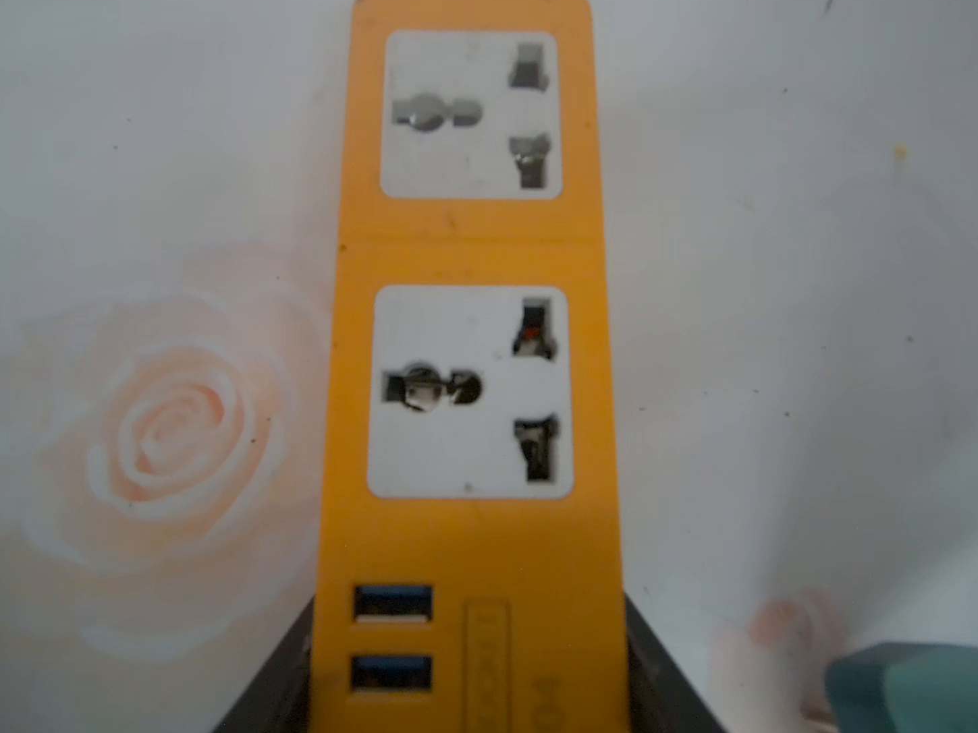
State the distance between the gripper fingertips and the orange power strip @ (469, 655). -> It measures 2.9 cm.
